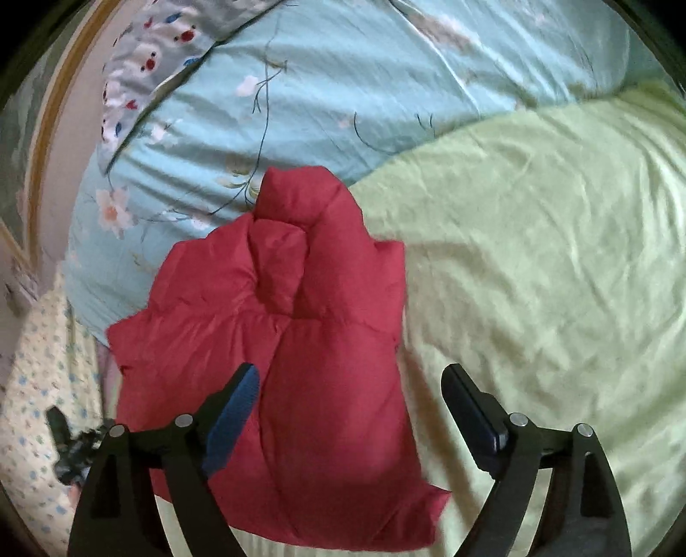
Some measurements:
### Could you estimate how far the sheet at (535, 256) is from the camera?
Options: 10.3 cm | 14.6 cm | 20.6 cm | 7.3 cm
14.6 cm

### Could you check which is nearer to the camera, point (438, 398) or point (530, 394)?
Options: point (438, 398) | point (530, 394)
point (530, 394)

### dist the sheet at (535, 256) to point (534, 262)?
0.5 cm

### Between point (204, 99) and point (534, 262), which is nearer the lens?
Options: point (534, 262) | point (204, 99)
point (534, 262)

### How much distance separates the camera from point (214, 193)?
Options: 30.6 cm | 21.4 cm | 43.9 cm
30.6 cm

